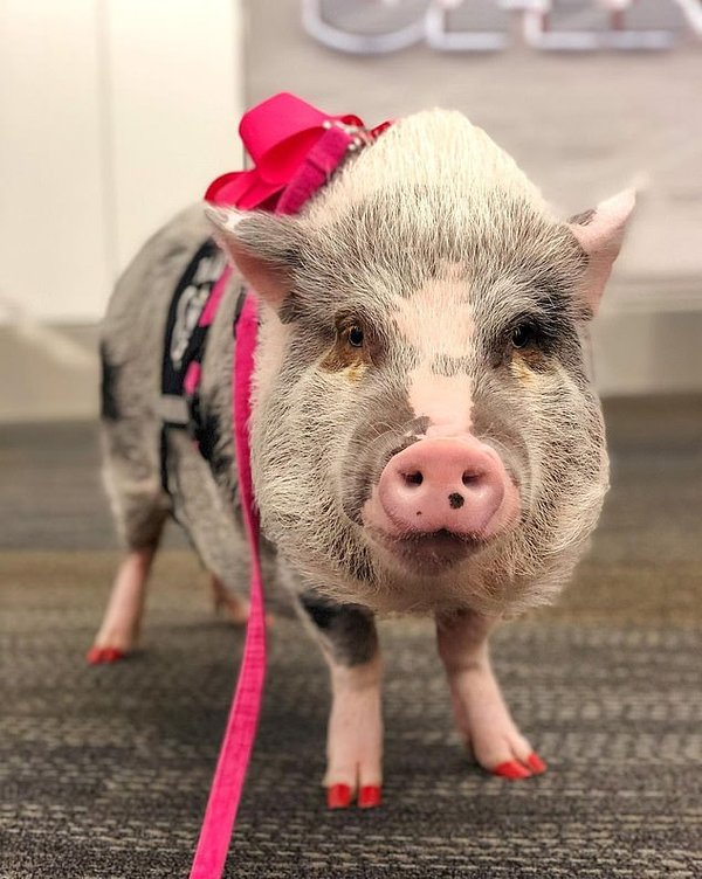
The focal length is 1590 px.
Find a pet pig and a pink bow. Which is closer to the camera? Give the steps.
Pet pig: at (380, 419), depth: about 86.8 cm
Pink bow: at (280, 150), depth: about 100.4 cm
Compare the depths: 86.8 < 100.4
Closer to the camera: pet pig
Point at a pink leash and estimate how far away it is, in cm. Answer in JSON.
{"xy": [272, 187], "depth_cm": 100.5}
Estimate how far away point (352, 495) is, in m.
0.869
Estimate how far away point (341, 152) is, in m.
0.979
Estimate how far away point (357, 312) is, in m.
0.904
